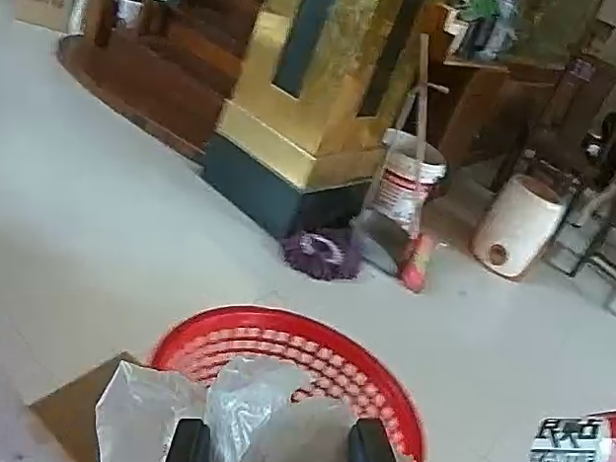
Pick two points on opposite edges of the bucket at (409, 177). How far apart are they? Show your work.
Actual size: about 30.2 cm
Edges: (381, 214), (418, 148)
Apparent size = sqrt((418 - 381)^2 + (214 - 148)^2) = 76 px
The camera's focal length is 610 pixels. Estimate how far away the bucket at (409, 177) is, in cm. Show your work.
Distance from the camera = focal length * actual size / apparent size = 610 * 30.2 / 76 = 242.4 cm
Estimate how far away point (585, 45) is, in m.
4.09
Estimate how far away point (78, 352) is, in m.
1.46
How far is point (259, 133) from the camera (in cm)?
212.5
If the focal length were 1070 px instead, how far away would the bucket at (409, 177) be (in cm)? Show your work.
Distance from the camera = focal length * actual size / apparent size = 1070 * 30.2 / 76 = 425.2 cm
